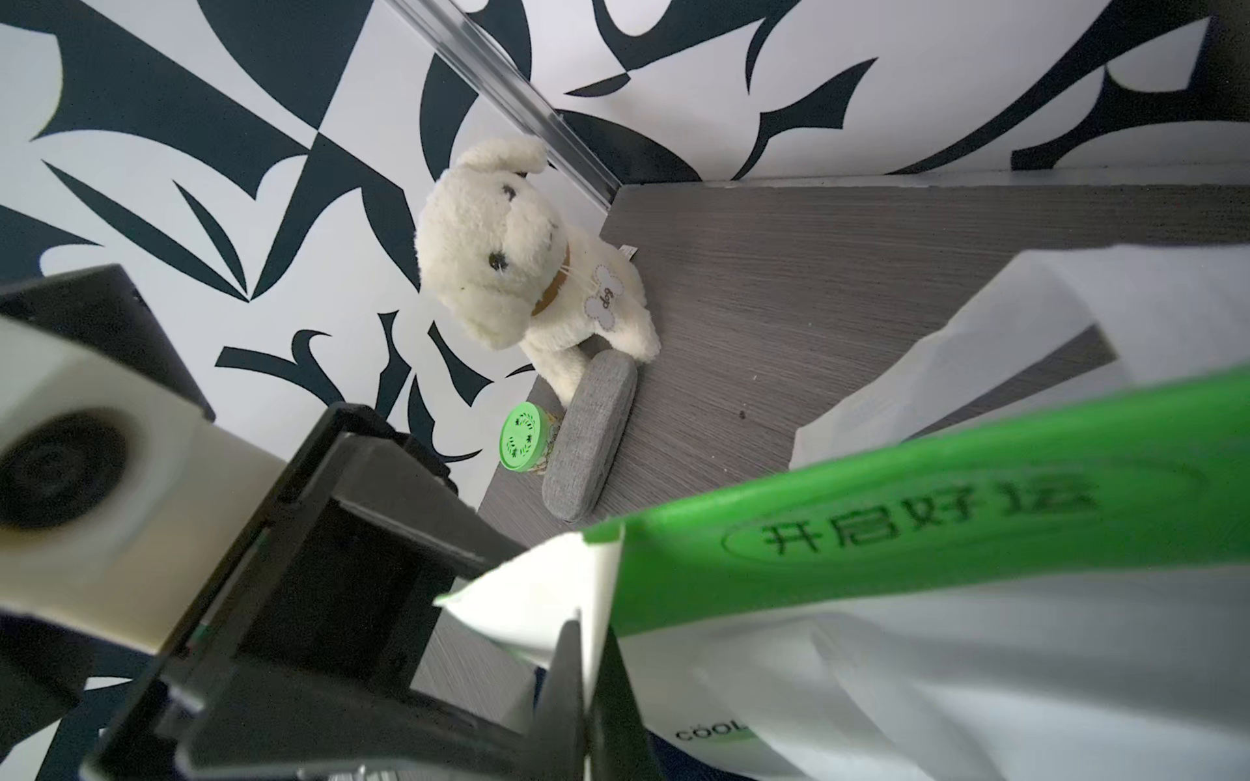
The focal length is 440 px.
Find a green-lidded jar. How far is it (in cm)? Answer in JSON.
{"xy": [527, 437], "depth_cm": 44.2}
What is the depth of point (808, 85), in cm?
31.0
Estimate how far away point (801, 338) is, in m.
0.333
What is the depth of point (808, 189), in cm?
36.5
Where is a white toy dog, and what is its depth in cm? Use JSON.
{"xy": [531, 280], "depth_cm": 33.3}
